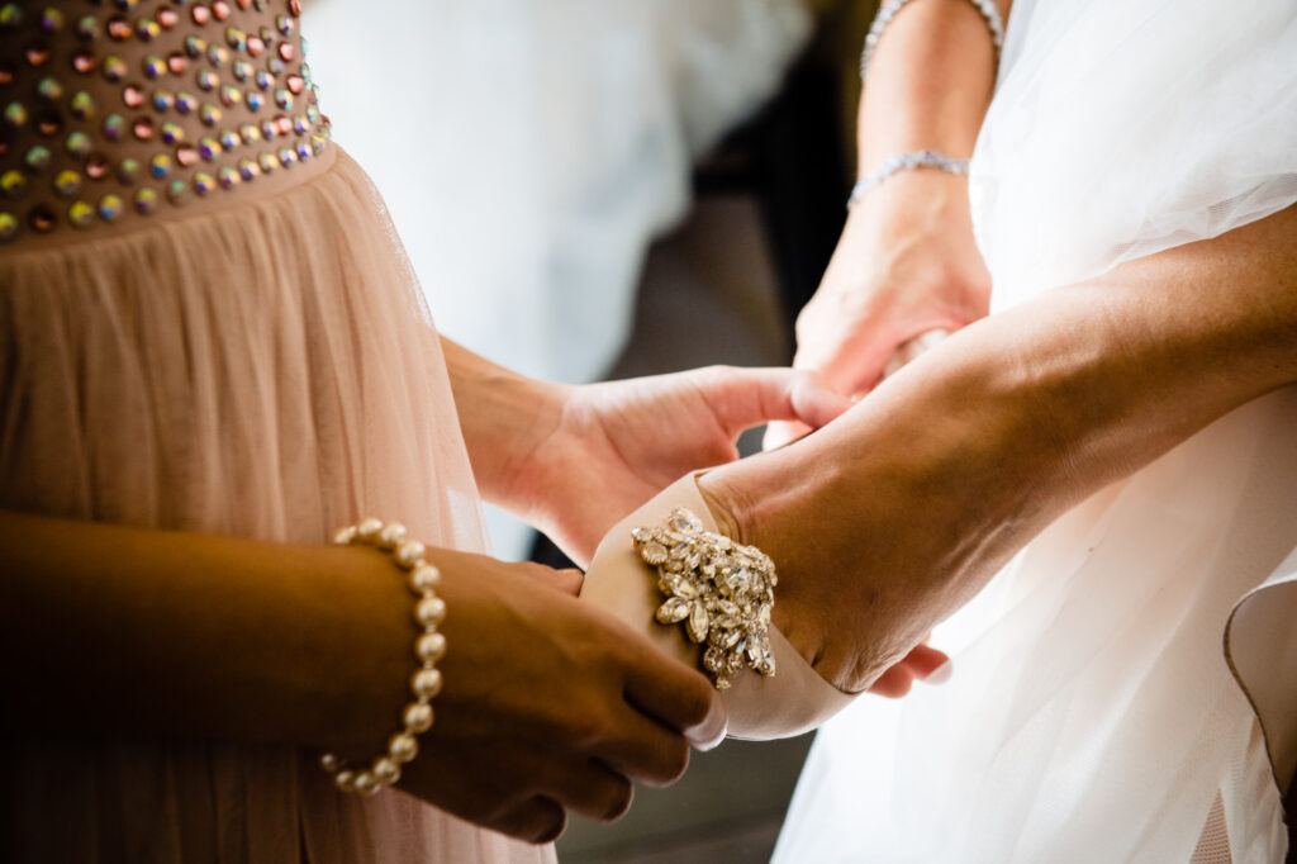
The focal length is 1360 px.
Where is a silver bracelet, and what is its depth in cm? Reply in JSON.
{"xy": [906, 166], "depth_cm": 53.1}
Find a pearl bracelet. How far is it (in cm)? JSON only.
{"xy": [422, 651], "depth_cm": 30.1}
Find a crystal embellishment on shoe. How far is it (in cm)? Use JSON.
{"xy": [713, 593], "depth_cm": 38.2}
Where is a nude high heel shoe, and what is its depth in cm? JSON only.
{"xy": [644, 599], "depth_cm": 37.8}
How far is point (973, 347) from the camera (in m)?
0.406
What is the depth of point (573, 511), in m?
0.492
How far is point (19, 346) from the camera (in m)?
0.295
